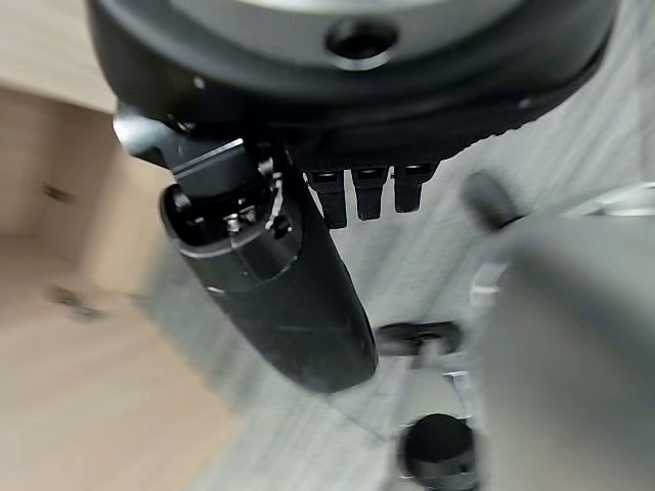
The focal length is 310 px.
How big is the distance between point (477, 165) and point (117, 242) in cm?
74.1

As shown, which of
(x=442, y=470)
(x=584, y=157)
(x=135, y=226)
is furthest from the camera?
(x=135, y=226)

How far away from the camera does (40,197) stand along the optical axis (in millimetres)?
678

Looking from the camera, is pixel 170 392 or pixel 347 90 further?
pixel 170 392

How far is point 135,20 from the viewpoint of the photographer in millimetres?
43

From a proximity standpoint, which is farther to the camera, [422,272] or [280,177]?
[422,272]

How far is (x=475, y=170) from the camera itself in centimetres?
57.3

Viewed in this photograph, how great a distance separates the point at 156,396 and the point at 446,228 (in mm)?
681

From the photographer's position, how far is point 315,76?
0.048 metres

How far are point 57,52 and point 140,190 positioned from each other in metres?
0.282

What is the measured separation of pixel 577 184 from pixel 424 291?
1.050ft

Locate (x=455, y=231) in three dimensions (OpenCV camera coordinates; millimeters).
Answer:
(247, -45, 591)

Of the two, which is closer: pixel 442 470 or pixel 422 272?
pixel 442 470

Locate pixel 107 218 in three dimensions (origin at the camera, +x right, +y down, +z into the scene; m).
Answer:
(-0.458, -0.077, 0.651)

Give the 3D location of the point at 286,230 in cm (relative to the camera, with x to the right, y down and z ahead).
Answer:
(-0.8, -0.5, 6.4)

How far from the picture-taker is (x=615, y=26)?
1.660 feet

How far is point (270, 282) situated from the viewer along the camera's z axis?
68 millimetres

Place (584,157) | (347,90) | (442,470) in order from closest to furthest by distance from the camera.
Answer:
(347,90), (442,470), (584,157)

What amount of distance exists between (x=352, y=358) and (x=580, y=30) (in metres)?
0.084

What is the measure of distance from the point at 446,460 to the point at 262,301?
1.054 feet

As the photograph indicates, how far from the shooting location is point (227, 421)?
734mm

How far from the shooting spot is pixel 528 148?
1.806 feet

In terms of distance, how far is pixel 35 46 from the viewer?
1.178 feet
